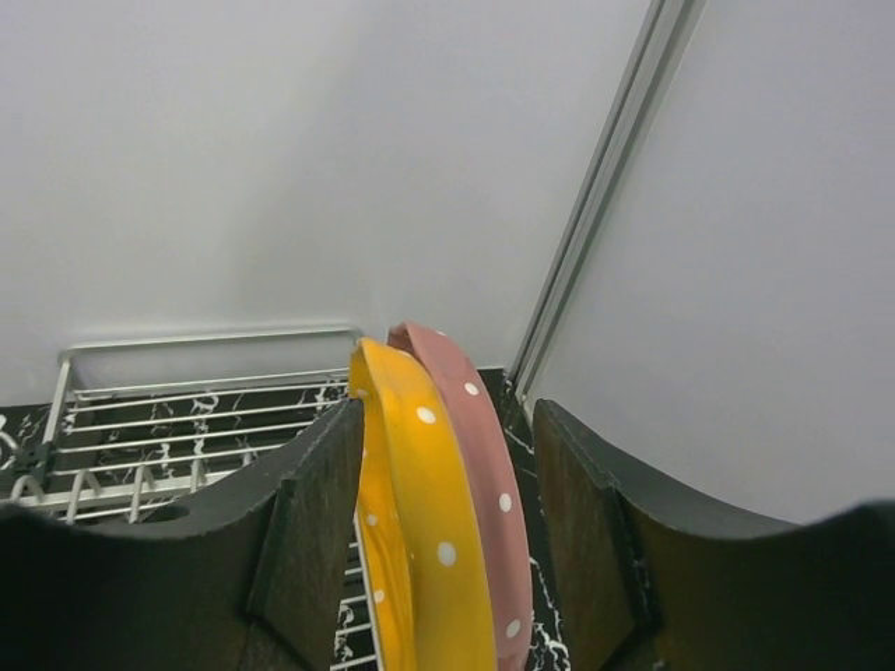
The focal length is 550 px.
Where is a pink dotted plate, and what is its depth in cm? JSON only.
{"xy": [483, 462], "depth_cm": 20.5}
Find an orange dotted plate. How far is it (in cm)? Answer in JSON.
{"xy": [420, 517], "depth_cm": 16.3}
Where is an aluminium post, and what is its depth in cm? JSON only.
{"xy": [602, 182], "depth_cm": 53.8}
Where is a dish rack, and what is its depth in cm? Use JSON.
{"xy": [182, 420], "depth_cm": 59.9}
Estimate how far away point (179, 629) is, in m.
0.06
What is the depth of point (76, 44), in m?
0.36
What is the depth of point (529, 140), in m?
0.51
